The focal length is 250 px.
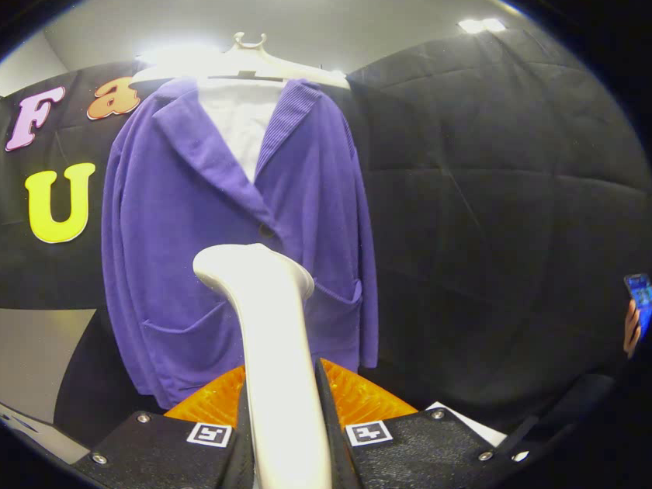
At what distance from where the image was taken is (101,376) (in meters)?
0.21

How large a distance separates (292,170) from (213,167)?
10.4cm

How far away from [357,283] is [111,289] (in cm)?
36.1

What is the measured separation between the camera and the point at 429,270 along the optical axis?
2.465ft

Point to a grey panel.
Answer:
[17,352]

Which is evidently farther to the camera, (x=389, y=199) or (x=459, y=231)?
(x=389, y=199)

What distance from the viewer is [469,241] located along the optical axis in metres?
0.63

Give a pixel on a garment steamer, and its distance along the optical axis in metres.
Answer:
(273, 337), 0.114 metres

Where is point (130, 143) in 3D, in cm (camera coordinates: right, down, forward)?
(-24.1, -15.5, 22.9)

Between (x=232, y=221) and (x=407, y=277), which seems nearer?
(x=232, y=221)

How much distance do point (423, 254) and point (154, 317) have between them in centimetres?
73.5

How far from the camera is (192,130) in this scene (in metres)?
0.25

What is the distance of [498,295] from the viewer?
22.10 inches

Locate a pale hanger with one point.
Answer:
(247, 59)

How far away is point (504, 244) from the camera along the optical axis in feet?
1.78

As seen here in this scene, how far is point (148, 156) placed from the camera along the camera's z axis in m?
0.24

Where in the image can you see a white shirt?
(241,126)

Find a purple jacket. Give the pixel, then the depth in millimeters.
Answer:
[238,236], 299 millimeters

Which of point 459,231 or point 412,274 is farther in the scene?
point 412,274

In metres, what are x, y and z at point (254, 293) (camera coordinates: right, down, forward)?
(-0.040, 0.032, 0.135)

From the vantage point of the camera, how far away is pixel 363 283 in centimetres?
40.1

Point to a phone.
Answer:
[639, 306]

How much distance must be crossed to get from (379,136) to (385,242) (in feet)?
1.44
